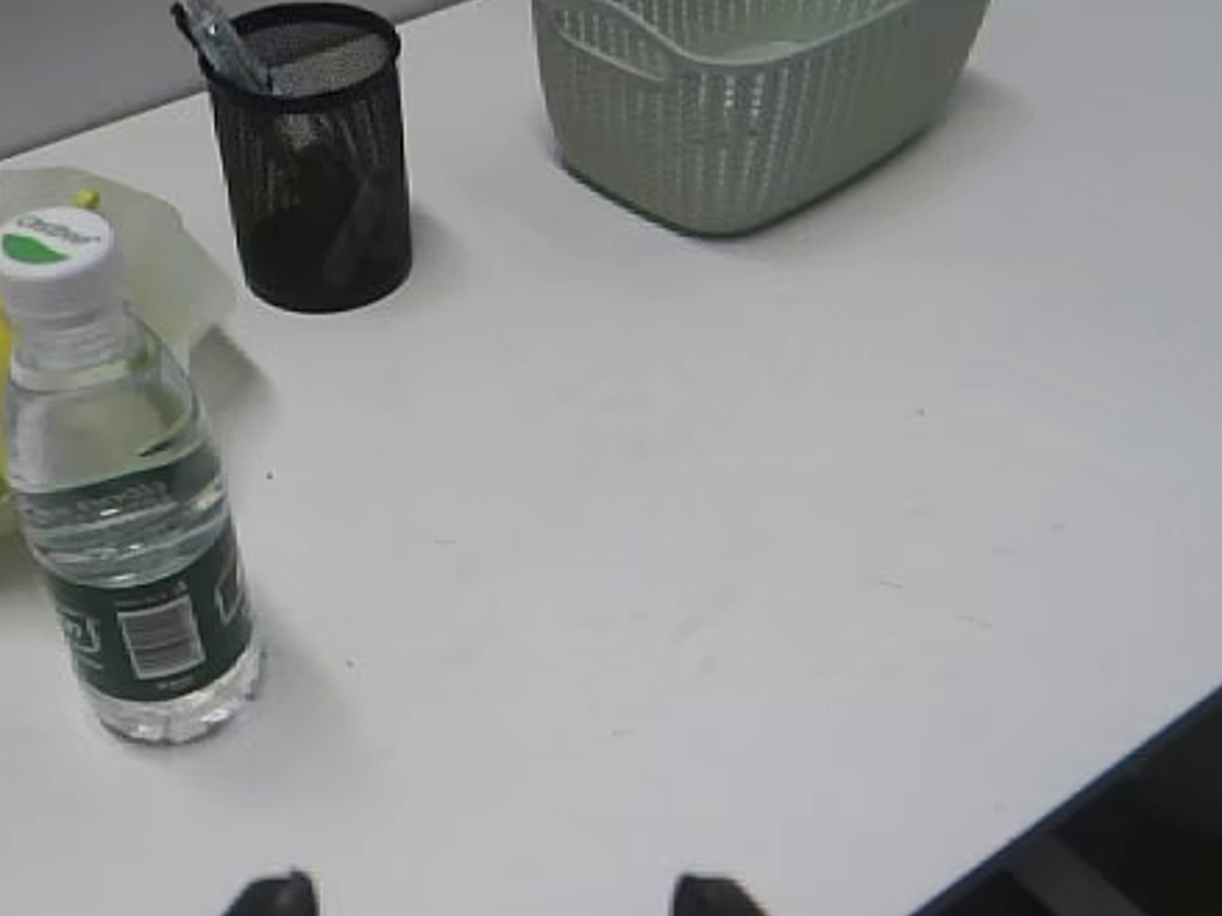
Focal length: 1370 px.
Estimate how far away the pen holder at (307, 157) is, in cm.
57.3
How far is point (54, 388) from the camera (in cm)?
34.1
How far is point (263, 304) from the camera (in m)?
0.603
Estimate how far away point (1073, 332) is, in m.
0.561
